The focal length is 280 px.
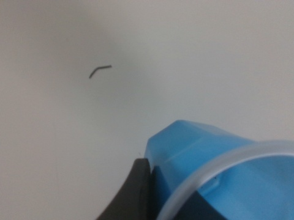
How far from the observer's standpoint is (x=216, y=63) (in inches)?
7.37

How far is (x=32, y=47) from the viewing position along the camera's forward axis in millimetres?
180

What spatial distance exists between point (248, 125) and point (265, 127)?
0.039 ft

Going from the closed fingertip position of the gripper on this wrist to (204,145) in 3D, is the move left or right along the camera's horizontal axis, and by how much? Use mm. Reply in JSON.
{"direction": "right", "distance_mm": 30}

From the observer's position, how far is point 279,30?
0.618 ft

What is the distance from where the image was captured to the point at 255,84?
19.0 centimetres

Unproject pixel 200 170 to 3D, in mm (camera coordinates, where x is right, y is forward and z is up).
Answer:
(28, 148, -33)

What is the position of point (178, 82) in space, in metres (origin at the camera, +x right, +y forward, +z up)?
(0.021, 0.187, 0.018)

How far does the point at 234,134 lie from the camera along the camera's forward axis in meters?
0.191

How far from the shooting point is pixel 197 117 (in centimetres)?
18.9

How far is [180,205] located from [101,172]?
11.7cm

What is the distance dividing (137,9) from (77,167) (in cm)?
11.2

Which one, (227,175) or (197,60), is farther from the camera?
(197,60)

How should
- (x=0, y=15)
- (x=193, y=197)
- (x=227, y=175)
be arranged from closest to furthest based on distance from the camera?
(x=193, y=197)
(x=227, y=175)
(x=0, y=15)

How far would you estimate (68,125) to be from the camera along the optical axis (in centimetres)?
18.5

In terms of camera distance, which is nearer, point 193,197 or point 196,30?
point 193,197

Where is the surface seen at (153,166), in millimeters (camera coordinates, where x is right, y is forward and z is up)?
(3, 113, -23)

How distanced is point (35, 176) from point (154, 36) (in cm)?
12.3

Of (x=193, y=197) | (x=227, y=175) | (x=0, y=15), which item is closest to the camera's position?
(x=193, y=197)

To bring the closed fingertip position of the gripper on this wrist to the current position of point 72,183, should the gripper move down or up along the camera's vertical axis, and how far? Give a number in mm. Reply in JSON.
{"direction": "down", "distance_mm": 20}

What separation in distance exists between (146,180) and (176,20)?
12.2 cm

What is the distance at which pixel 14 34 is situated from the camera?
0.179 meters

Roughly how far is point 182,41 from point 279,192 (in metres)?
0.110

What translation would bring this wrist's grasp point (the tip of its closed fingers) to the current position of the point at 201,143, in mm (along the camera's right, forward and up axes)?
(28, 49, 9)

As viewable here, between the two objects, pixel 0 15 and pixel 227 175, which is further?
pixel 0 15

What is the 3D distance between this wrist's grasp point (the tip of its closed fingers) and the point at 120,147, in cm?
7.3

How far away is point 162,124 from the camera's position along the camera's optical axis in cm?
18.8
